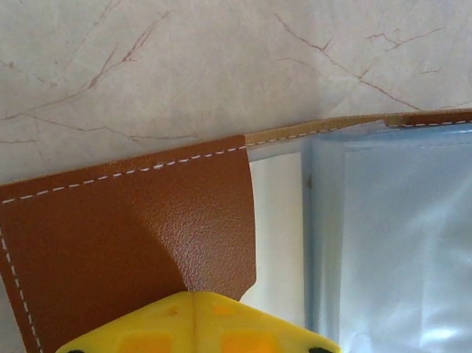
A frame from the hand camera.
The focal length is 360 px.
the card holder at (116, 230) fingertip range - 3 cm
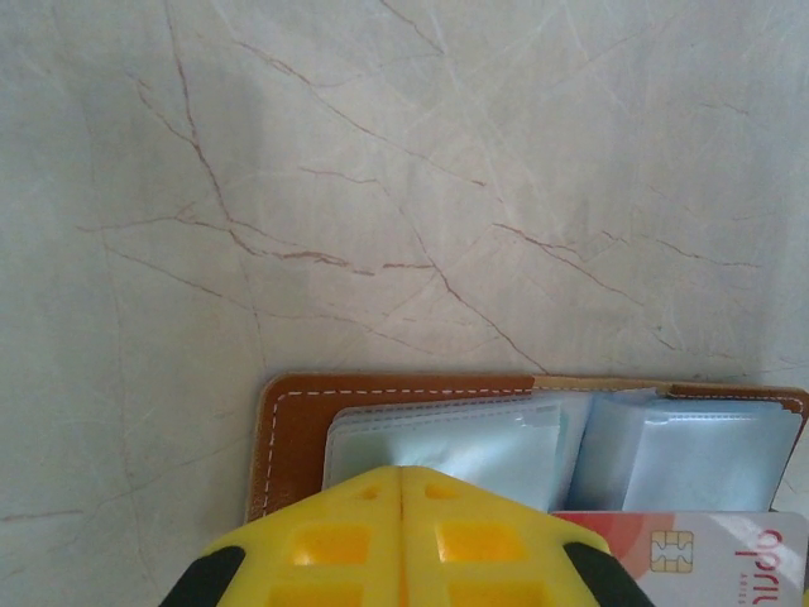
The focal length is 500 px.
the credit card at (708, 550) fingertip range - 7 cm
